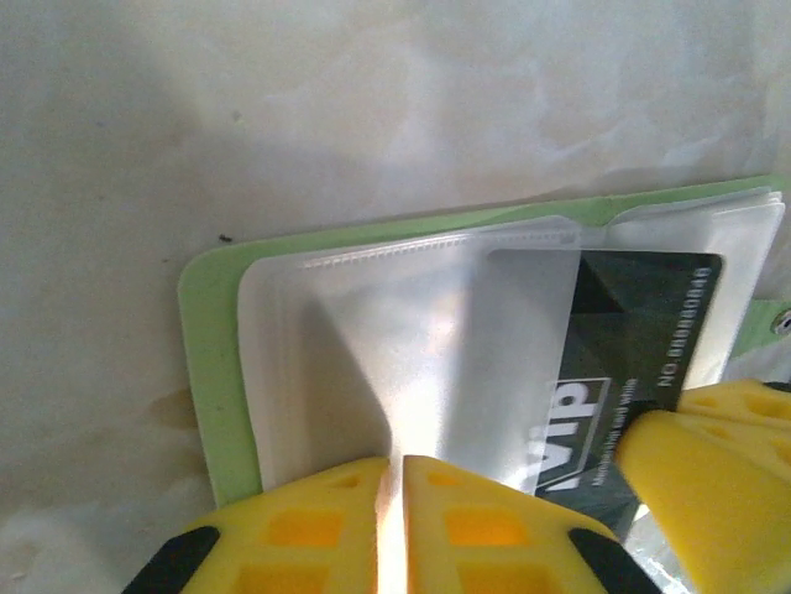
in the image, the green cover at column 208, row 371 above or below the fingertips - above
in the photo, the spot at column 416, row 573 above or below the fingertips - below
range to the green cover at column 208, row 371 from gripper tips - 44mm
